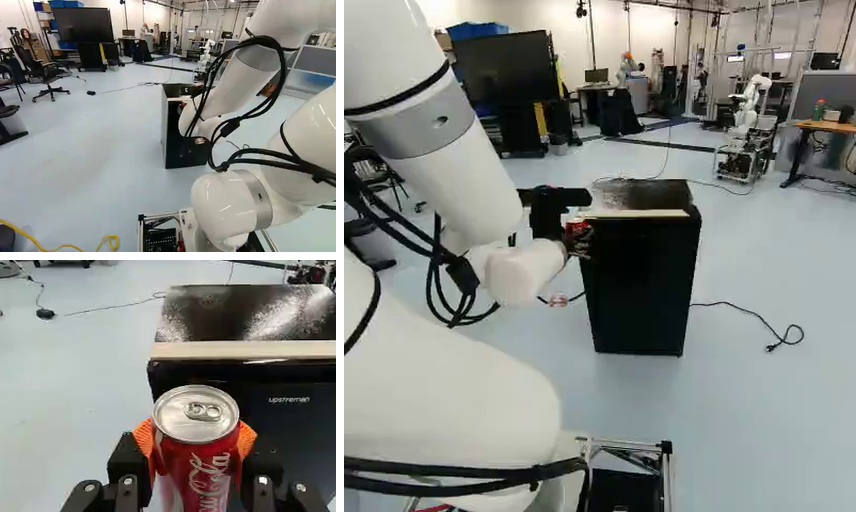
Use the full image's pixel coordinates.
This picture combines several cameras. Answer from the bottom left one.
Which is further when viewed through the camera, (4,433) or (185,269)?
(185,269)

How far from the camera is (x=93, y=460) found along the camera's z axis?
1174 mm

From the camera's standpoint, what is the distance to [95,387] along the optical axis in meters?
1.611

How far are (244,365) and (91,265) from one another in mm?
4578

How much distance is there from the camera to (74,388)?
161.8cm

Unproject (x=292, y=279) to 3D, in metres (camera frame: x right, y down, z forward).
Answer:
(1.565, -1.347, 2.750)

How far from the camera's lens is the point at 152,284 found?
3.242 metres

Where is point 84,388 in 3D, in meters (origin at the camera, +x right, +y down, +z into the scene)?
(-0.533, 0.016, 1.611)

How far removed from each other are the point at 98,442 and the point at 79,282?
2.919 meters

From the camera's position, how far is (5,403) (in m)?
1.545

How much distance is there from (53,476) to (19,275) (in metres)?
3.868

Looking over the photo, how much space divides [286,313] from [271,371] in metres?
0.232

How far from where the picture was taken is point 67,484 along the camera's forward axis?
1.092 meters

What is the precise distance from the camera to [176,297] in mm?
612

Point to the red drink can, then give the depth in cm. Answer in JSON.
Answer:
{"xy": [202, 477], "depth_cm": 14.3}

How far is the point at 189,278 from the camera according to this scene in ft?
11.288

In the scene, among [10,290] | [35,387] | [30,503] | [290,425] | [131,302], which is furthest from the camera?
[10,290]

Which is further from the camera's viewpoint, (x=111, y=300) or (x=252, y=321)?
(x=111, y=300)
